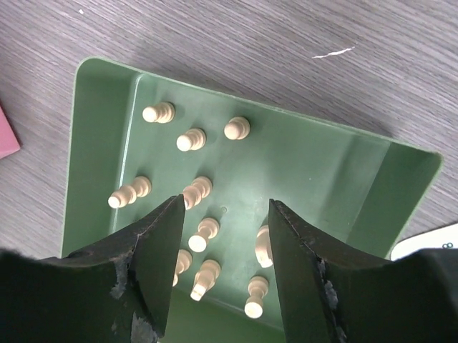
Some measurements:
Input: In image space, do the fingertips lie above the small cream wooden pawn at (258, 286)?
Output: Yes.
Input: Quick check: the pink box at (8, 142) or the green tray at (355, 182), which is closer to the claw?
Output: The green tray.
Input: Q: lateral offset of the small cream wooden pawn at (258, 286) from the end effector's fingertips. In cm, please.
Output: Right 2.6 cm.
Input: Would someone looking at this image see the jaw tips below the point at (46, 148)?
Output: Yes.
